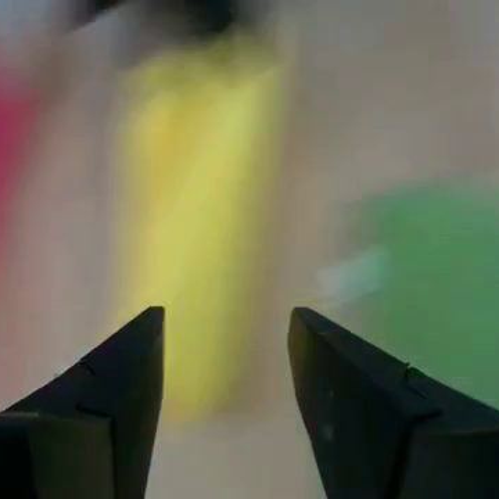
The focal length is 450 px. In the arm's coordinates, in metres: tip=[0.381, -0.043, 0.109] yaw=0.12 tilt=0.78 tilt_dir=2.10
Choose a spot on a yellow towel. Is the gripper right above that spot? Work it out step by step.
Yellow towel: at (201, 117)
Where the gripper would land: (301, 372)
Error right in the image ≈ -0.045 m
Error up in the image ≈ 0.148 m
Image right, in the arm's axes = (cos(yaw), sin(yaw)) = (cos(0.12), sin(0.12)) = (0.993, 0.120)
Image up, in the arm's axes = (-sin(yaw), cos(yaw)) = (-0.120, 0.993)
Move = error right × image right + error up × image up = -0.045 × (0.993, 0.120) + 0.148 × (-0.120, 0.993) = (-0.062, 0.142) m
Target = tip + move = (0.381, -0.043) + (-0.062, 0.142) = (0.319, 0.099) m
Length of the move = √((-0.062)² + 0.142²) = 0.155 m
Lined up (within 0.02 m)? 0.155 ≥ 0.02, so no
